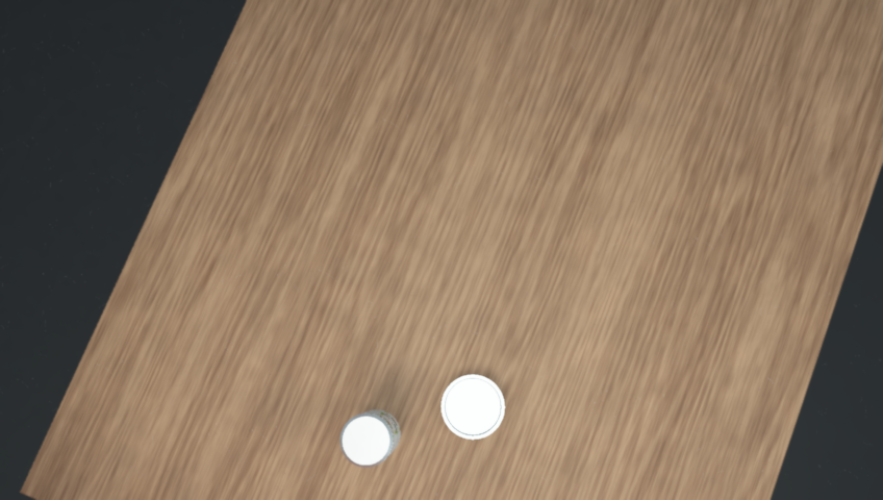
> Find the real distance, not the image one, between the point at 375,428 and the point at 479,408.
17.7 cm
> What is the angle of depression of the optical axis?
81 degrees
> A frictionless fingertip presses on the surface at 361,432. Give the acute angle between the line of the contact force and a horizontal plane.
90 degrees
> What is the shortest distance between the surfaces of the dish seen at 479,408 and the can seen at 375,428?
6.3 cm
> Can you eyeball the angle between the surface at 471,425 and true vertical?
90 degrees
